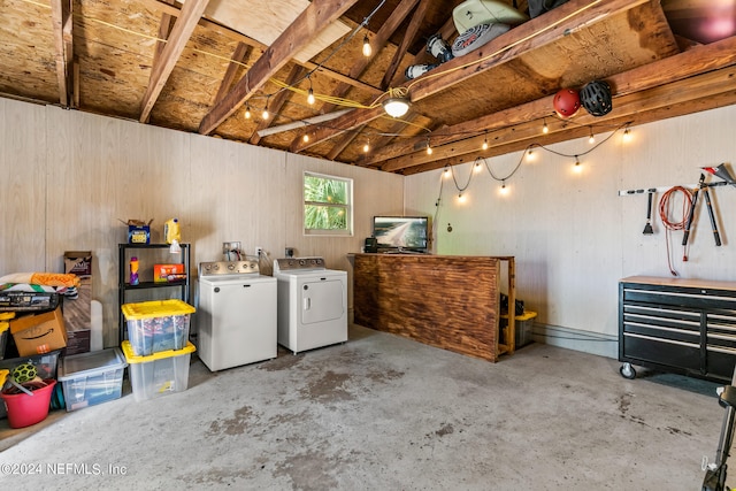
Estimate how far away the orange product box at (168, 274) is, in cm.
338.5
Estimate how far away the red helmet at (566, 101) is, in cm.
290.2
